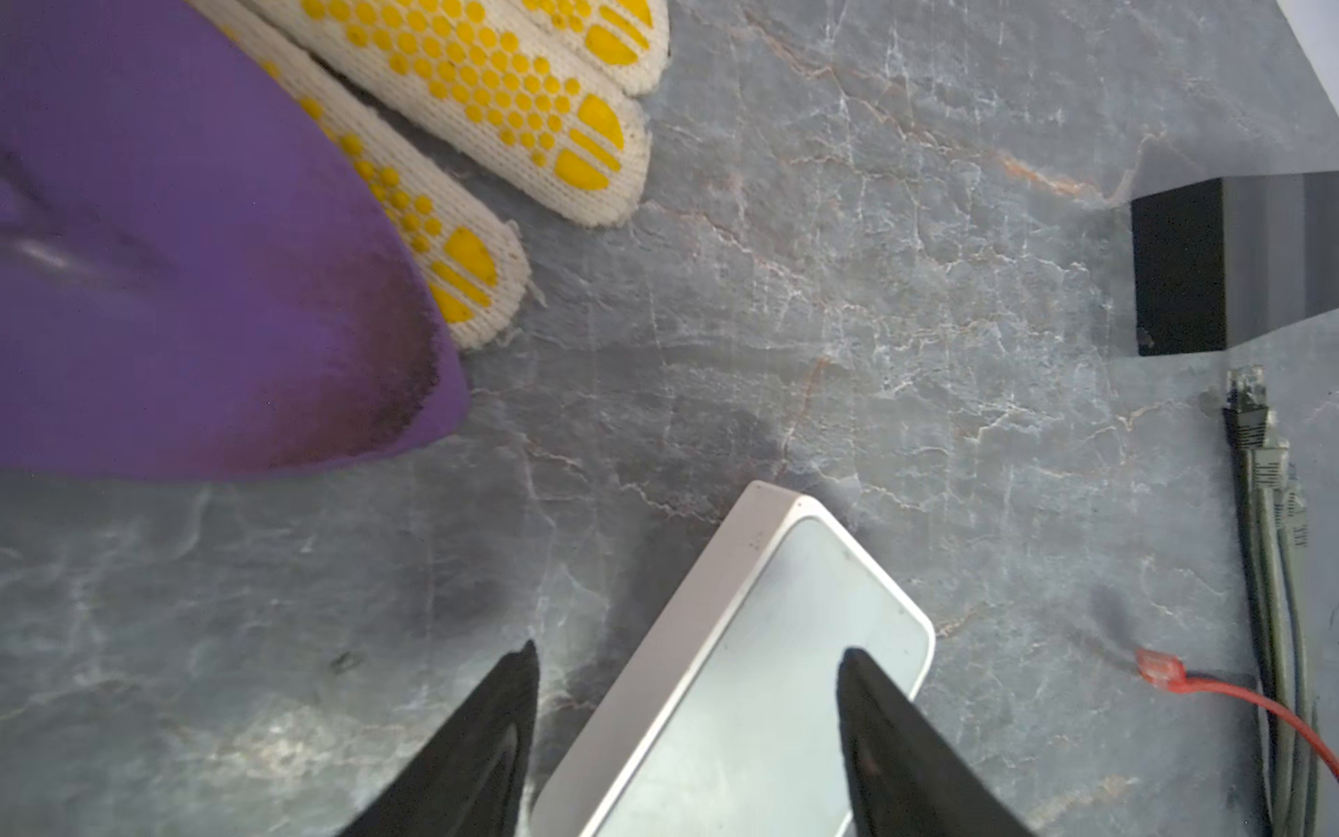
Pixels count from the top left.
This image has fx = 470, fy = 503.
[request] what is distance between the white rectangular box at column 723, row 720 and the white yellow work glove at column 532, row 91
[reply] Approx. 137 mm.
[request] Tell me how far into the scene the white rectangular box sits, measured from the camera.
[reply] Approx. 108 mm.
